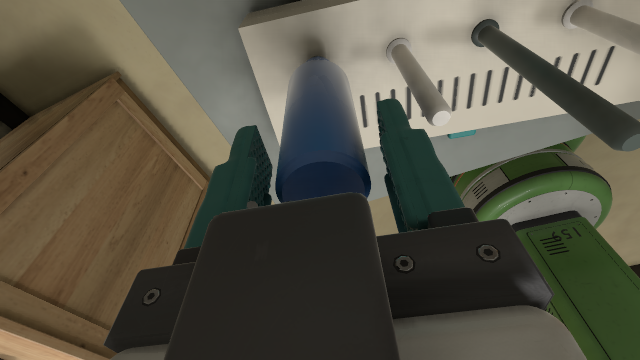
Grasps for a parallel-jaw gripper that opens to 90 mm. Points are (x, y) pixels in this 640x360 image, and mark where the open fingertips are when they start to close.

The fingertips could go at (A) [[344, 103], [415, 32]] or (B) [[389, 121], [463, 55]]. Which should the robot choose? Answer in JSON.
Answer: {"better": "B", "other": "misses"}

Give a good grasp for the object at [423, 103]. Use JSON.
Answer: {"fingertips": [[376, 114], [474, 59]]}

